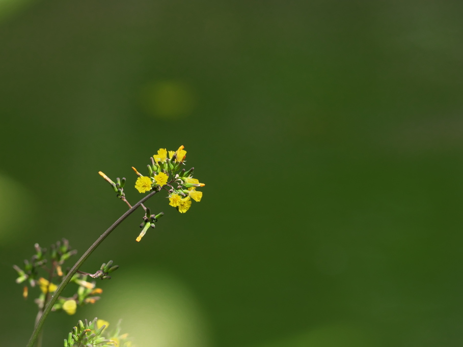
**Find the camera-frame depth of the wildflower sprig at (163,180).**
0.277 m

